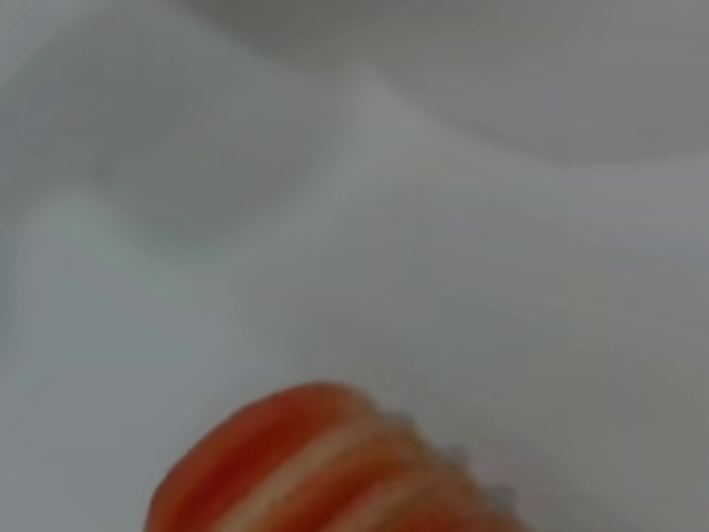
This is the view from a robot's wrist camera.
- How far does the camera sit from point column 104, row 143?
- 32.5 centimeters
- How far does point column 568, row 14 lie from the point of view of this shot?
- 31.5 centimeters
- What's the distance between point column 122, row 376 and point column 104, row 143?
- 7.3 centimeters
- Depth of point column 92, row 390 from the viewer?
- 28.6 centimeters
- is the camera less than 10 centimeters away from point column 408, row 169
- No
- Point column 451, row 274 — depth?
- 28.1 centimeters
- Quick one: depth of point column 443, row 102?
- 30.8 centimeters
